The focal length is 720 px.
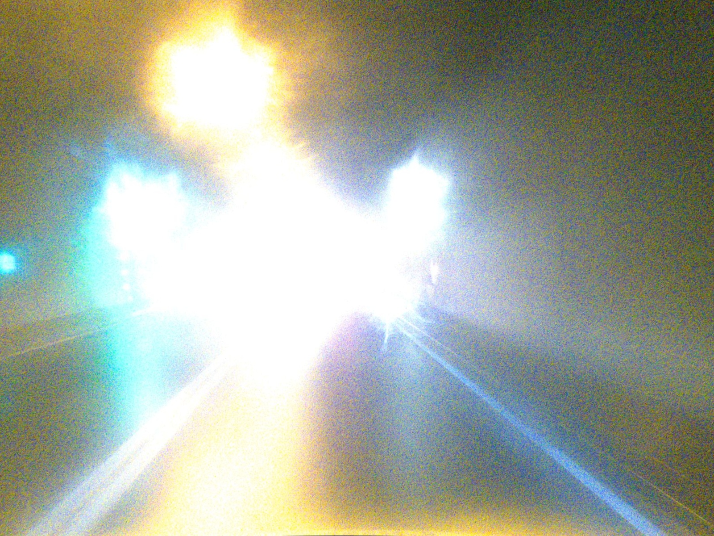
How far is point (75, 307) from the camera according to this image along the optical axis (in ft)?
62.9

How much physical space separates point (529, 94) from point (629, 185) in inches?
132

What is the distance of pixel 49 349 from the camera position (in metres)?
13.0

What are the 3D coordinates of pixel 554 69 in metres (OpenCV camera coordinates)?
(2.82, -2.70, 10.38)

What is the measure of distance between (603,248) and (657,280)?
1.72 meters

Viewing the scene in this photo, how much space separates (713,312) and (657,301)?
1209 millimetres

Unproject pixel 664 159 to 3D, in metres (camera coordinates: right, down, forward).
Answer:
(3.36, -1.13, 7.95)

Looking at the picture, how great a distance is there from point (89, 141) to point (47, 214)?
8.00 ft

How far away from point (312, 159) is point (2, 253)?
1284 centimetres

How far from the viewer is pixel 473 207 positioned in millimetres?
17682

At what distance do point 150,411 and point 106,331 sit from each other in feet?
32.3

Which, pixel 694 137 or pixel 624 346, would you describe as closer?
pixel 694 137

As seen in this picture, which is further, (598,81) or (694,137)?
(598,81)

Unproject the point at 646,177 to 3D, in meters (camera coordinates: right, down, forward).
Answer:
(3.34, -1.00, 8.39)

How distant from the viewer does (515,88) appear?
12.4 meters

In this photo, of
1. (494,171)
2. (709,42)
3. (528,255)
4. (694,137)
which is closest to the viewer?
(709,42)

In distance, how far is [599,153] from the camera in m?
9.70

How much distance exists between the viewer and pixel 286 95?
15.8m

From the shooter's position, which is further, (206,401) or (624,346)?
(624,346)

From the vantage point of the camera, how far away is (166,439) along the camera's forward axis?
6.32m

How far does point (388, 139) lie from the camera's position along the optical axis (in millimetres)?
21678

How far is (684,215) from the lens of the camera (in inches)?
294

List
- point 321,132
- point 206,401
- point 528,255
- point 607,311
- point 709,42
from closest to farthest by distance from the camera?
point 709,42, point 206,401, point 607,311, point 528,255, point 321,132
